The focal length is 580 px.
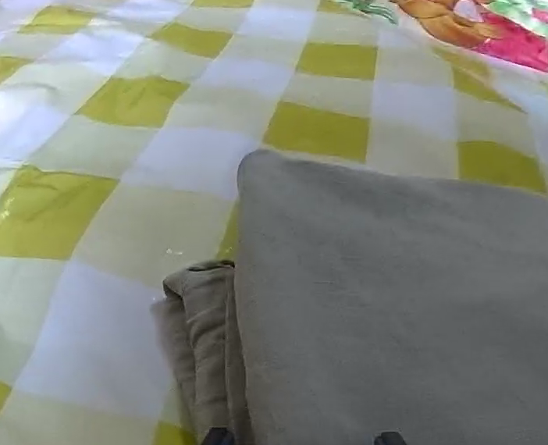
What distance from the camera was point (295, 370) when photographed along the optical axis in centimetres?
14.9

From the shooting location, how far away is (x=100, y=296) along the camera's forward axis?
8.57 inches

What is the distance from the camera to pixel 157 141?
0.992 feet

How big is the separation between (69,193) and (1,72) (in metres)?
0.150

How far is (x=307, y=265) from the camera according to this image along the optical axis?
17.9cm

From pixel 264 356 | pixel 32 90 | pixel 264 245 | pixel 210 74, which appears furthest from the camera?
pixel 210 74

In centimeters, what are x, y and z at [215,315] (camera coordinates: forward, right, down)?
(18.9, -1.9, 3.0)

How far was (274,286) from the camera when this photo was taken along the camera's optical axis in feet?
0.556

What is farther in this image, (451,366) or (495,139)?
(495,139)

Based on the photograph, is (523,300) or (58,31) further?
(58,31)

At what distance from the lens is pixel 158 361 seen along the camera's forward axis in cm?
19.7

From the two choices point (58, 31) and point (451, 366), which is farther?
point (58, 31)

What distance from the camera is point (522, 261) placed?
8.26 inches

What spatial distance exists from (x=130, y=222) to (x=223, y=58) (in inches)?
7.53

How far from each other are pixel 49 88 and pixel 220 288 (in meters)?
0.213

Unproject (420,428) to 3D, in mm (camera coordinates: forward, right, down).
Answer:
(148, 40, 55)

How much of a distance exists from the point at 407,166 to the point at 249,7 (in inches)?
10.13

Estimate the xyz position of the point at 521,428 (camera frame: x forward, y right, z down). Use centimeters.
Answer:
(15.6, 7.4, 6.0)

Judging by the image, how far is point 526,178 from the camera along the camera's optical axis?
0.325 m

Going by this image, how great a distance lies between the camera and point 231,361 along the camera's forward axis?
0.163 m

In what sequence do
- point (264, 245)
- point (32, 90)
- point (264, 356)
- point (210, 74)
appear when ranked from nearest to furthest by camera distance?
point (264, 356)
point (264, 245)
point (32, 90)
point (210, 74)

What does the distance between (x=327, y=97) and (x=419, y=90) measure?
0.068 metres

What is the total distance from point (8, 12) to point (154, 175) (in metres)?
0.286
